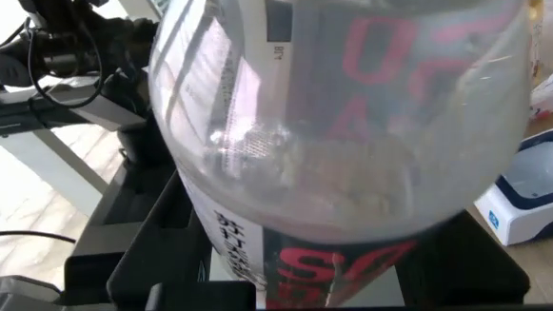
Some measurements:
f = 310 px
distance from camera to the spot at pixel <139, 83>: 0.434 metres.
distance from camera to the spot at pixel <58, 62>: 0.396 metres.
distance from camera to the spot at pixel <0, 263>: 1.713 metres.
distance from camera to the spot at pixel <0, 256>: 1.759 metres.
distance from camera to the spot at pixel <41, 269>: 1.599 metres.
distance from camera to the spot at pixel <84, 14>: 0.373 metres.
